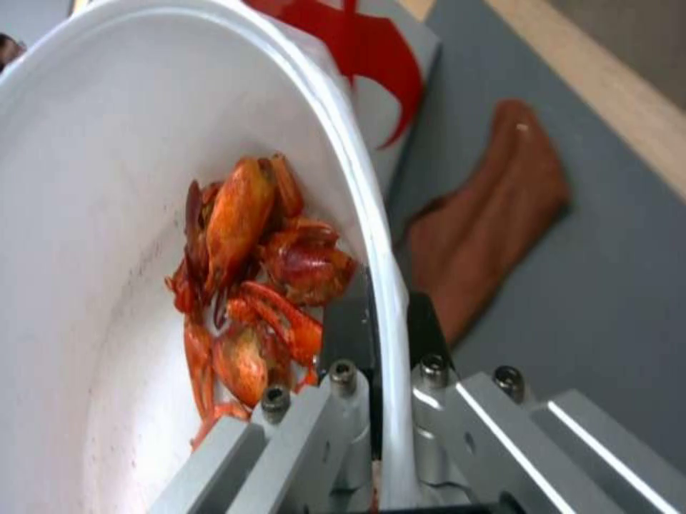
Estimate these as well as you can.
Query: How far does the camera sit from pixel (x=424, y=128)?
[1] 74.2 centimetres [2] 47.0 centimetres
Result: 2
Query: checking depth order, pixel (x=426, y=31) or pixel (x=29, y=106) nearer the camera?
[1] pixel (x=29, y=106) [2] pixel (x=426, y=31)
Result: 1
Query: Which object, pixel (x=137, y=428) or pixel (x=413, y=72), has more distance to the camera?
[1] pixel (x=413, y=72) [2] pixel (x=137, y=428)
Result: 1
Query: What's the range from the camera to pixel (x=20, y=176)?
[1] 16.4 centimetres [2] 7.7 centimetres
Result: 1
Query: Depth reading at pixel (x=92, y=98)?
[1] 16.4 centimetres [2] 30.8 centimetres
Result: 1
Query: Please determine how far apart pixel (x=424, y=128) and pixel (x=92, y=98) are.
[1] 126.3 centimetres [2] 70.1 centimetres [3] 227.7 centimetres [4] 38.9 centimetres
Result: 4
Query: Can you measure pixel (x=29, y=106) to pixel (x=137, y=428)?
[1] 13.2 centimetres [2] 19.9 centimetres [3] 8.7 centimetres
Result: 1
